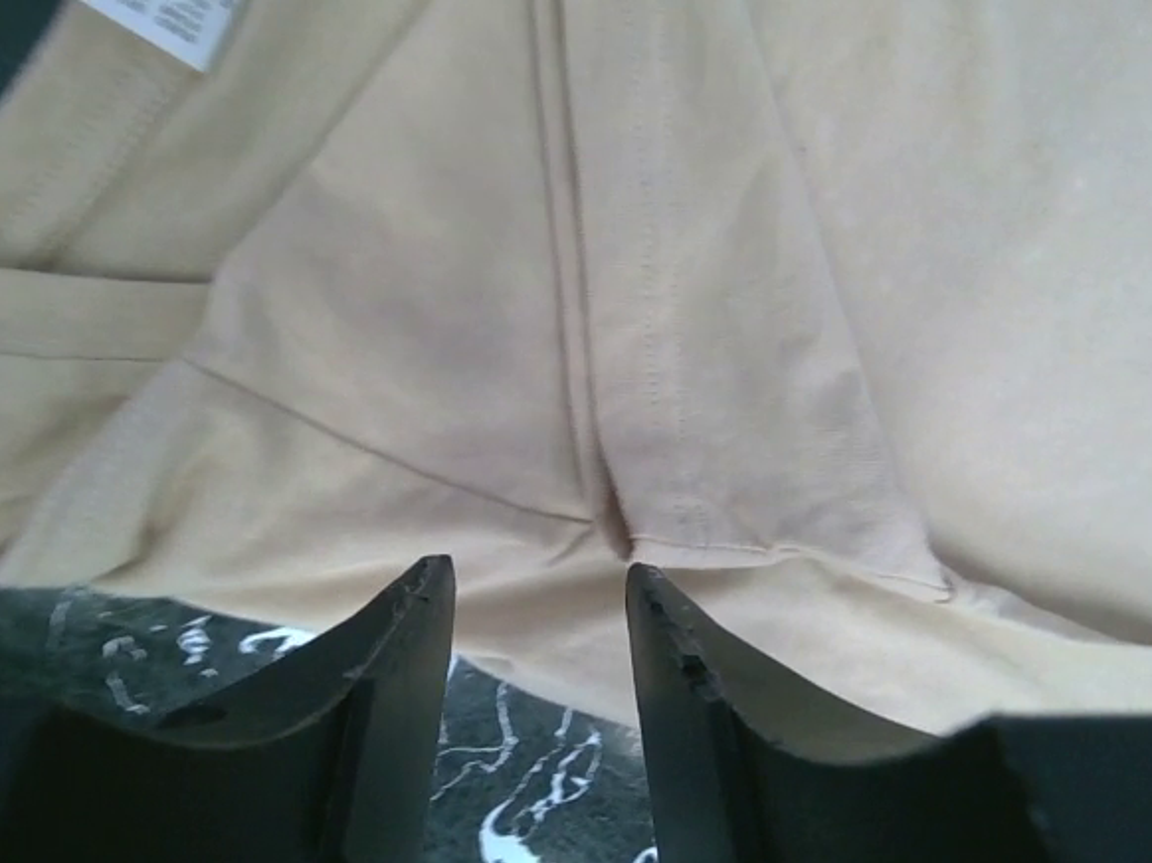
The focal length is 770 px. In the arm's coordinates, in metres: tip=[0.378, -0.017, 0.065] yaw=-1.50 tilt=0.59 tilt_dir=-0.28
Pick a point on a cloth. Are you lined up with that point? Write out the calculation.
Cloth: pixel (768, 297)
Spot straight below the gripper: (496, 496)
Gap right in the image: about 0.070 m
Gap up in the image: about 0.049 m
Image right, in the arm's axes = (cos(yaw), sin(yaw)) = (cos(-1.50), sin(-1.50)) = (0.071, -0.997)
Image up, in the arm's axes = (-sin(yaw), cos(yaw)) = (0.997, 0.071)
Move = gap right * image right + gap up * image up = 0.070 * (0.071, -0.997) + 0.049 * (0.997, 0.071) = (0.054, -0.066) m
Target = tip + move = (0.378, -0.017) + (0.054, -0.066) = (0.432, -0.083) m
Length of the move = sqrt(0.054^2 + (-0.066)^2) = 0.085 m
Lined up (within 0.02 m)? 0.085 >= 0.02, so no
